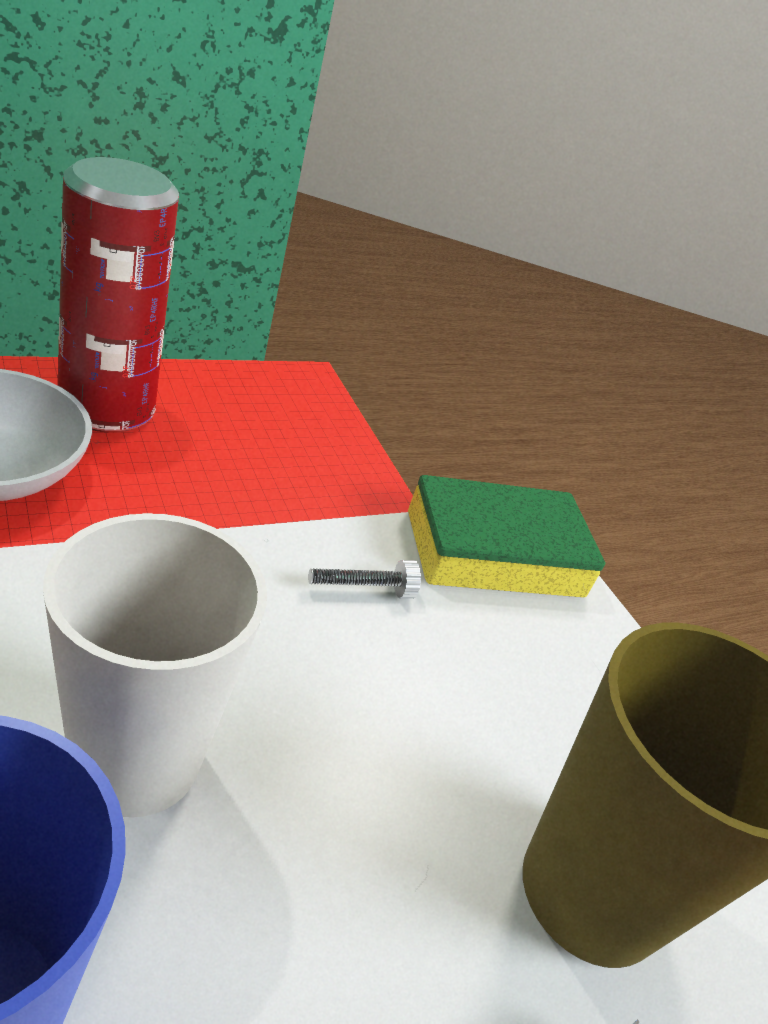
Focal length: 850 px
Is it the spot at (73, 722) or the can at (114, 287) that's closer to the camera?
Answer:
the spot at (73, 722)
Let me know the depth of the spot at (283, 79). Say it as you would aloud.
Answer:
five hundred ninety-eight millimetres
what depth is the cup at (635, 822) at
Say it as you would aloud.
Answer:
two hundred fifty-three millimetres
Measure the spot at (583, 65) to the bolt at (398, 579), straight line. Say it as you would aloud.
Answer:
two thousand five hundred seventy-one millimetres
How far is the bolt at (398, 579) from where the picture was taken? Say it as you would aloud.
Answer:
four hundred twenty millimetres
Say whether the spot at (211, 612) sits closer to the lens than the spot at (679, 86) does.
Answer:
yes
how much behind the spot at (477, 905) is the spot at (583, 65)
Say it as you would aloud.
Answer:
two thousand two hundred thirteen millimetres
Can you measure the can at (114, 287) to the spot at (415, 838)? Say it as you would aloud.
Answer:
two hundred eighty-seven millimetres
